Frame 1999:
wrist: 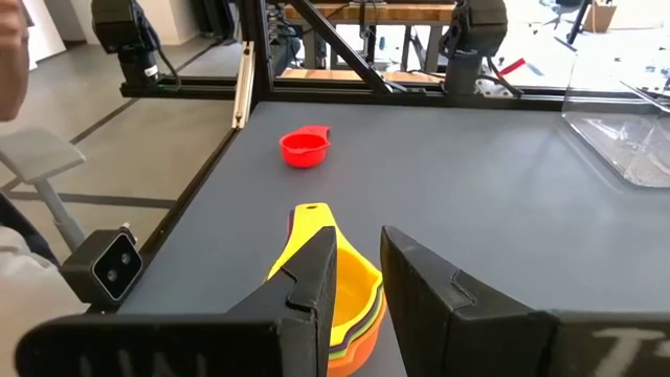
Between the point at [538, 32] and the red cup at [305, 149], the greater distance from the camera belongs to the point at [538, 32].
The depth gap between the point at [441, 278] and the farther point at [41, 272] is 50 cm.
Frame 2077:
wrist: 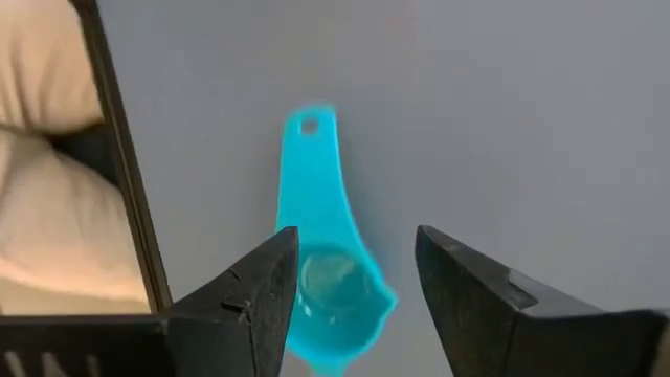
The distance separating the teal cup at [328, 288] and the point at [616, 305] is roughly 15 cm.
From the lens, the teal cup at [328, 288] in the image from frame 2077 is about 19 cm away.
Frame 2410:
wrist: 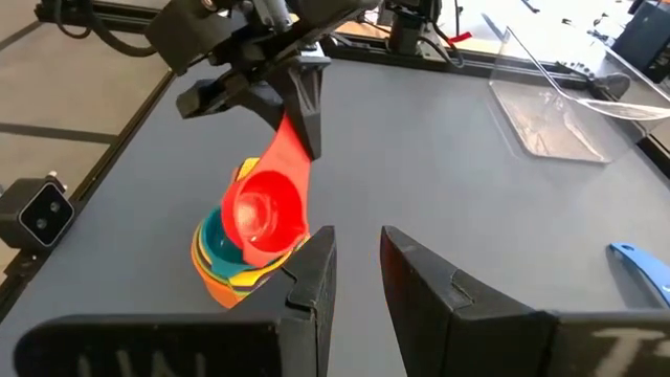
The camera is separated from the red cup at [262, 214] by 27 cm.
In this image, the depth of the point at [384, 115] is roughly 51 cm.
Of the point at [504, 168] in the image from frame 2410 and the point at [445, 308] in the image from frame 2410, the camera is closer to the point at [445, 308] in the image from frame 2410.
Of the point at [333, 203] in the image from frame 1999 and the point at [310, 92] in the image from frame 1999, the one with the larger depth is the point at [310, 92] in the image from frame 1999.
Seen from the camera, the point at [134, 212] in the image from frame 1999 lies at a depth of 155 cm.
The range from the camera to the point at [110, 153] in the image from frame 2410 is 39 cm.
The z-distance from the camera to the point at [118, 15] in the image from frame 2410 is 60 cm.
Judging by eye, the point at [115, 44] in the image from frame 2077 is 25 cm from the camera.
